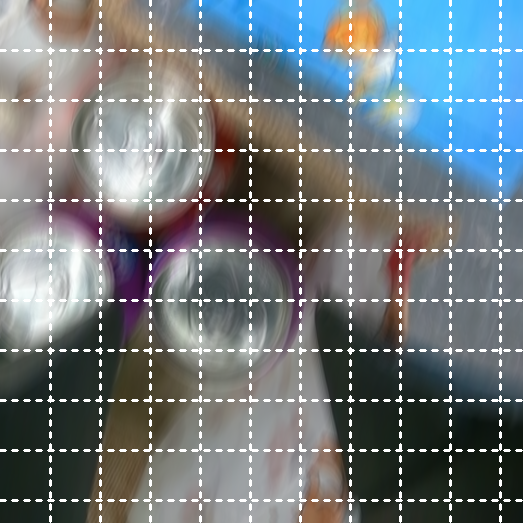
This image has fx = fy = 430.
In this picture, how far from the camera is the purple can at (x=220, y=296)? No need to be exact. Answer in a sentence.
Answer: The distance between the lens and the purple can at (x=220, y=296) is 16cm.
